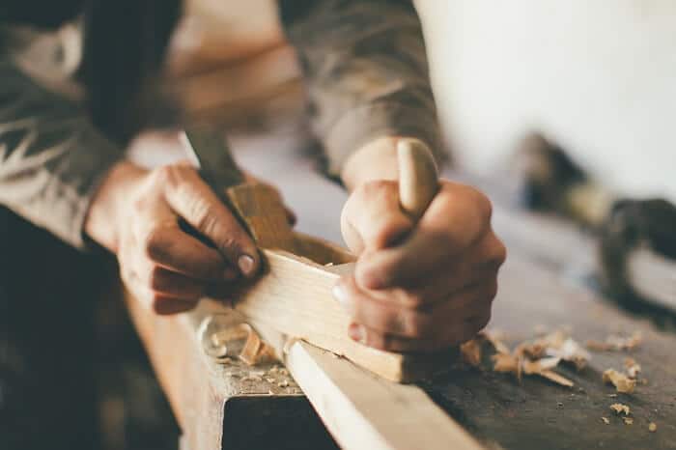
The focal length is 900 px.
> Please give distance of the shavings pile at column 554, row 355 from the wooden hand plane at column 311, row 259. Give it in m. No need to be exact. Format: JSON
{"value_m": 0.16}
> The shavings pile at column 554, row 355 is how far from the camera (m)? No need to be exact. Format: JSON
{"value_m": 0.56}
